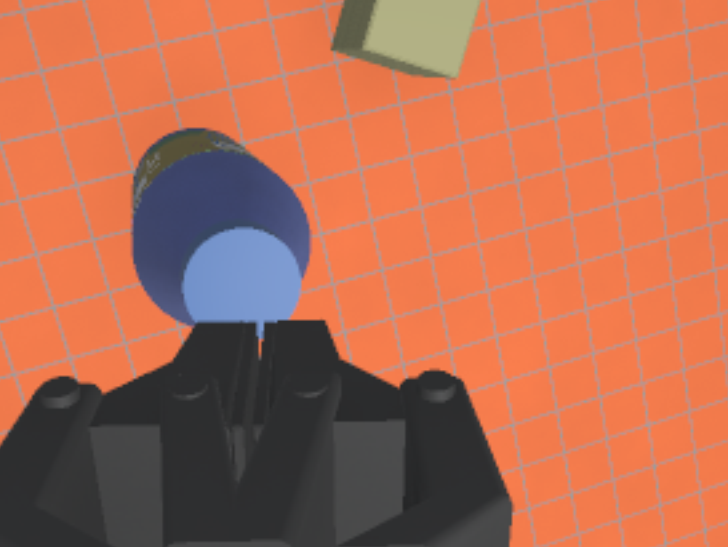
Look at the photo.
Input: From where the camera stands, is point <438, 294> or the bottle at <228, 252> closer? Answer in a sentence.
Output: Comparing point <438, 294> with the bottle at <228, 252>, the nearer to the camera is the bottle at <228, 252>.
Input: Compute the depth of point <718, 348> in camera coordinates. Tell me briefly.
Output: Point <718, 348> lies at roughly 19 in from the camera.
Input: Give the 3D distance separating the bottle at <228, 252> and point <438, 294>. Tell me briefly.
Output: From the bottle at <228, 252> to point <438, 294> it is 8 in.
Input: how far between point <46, 286> and point <532, 68>
Tell me briefly.
Output: From point <46, 286> to point <532, 68> it is 9 in.
Input: the depth at point <134, 302>? Tell me briefly.
Output: The distance between the lens and point <134, 302> is 15 in.
Input: Point <46, 286> — depth? Answer in a sentence.
Output: In this image, the depth of point <46, 286> is roughly 15 in.
Input: Estimate the camera's range to point <462, 332>. Answer in a sentence.
Output: From where the picture was taken, point <462, 332> is about 17 in away.
